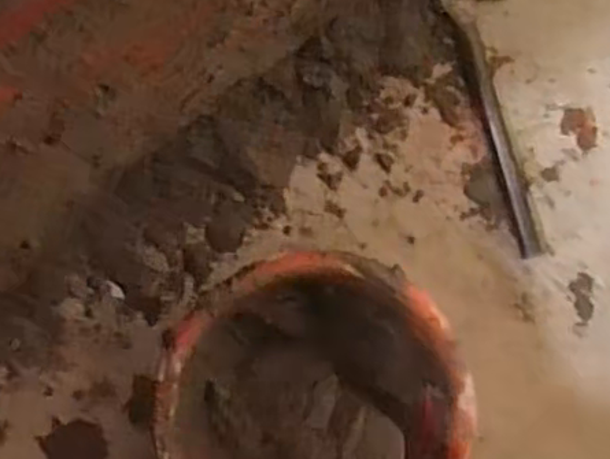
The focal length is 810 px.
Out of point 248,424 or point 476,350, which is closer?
point 248,424

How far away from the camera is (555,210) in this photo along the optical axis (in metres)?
0.780

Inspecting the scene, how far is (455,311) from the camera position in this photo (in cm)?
79.2

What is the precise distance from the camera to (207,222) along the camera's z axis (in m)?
0.762

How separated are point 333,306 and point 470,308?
0.150 m

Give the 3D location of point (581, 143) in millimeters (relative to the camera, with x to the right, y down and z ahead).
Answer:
(261, -82, 775)

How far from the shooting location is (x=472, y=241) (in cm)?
77.9

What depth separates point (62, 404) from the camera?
2.544 feet

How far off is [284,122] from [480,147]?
18.6 centimetres

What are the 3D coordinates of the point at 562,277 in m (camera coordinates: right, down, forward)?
(0.245, 0.045, 0.788)

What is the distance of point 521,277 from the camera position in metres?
0.789

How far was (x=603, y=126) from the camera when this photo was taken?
772mm

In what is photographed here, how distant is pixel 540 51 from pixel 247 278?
1.206ft

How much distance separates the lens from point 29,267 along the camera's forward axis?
0.744m

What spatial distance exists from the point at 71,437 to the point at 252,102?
36.2cm

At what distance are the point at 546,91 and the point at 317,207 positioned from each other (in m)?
0.242

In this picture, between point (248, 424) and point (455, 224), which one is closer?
point (248, 424)

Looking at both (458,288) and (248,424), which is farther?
(458,288)

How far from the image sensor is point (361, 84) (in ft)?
2.476

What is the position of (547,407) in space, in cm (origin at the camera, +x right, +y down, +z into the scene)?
(23.1, 16.9, 79.8)

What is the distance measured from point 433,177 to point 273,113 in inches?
6.44
